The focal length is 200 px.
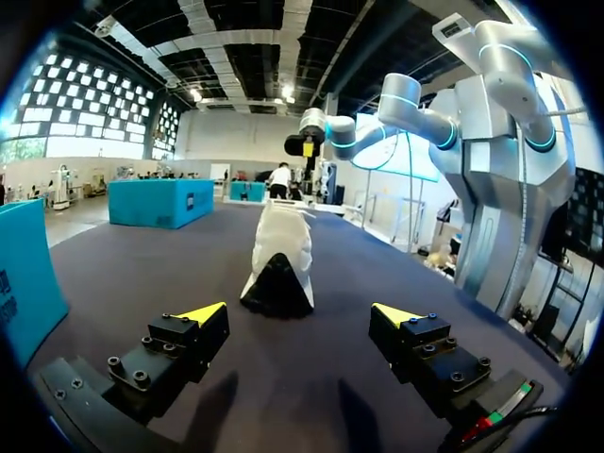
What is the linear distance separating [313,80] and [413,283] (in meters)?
6.881

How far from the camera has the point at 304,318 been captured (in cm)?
22.0

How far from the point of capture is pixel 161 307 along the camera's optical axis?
185 millimetres

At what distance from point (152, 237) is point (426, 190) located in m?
3.861

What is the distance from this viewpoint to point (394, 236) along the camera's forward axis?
320.0cm

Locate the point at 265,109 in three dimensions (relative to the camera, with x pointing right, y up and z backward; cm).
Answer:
(-135.4, 472.9, -668.2)

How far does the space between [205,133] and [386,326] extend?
8382 millimetres

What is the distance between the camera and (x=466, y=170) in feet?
1.543

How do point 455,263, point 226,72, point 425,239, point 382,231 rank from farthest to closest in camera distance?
point 226,72
point 382,231
point 425,239
point 455,263

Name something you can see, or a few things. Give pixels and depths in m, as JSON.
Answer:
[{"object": "shoe", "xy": [278, 260], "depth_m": 0.200}]

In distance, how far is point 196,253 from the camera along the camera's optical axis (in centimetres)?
36.1

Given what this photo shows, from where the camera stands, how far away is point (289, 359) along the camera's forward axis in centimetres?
15.5

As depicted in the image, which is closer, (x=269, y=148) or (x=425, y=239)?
(x=425, y=239)

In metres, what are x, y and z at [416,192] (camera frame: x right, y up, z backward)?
(2.055, 0.676, -3.063)

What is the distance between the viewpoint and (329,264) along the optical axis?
0.391 meters

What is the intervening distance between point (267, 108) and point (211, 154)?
9.266 ft

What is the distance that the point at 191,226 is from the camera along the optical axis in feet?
1.778

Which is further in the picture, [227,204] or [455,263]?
[455,263]
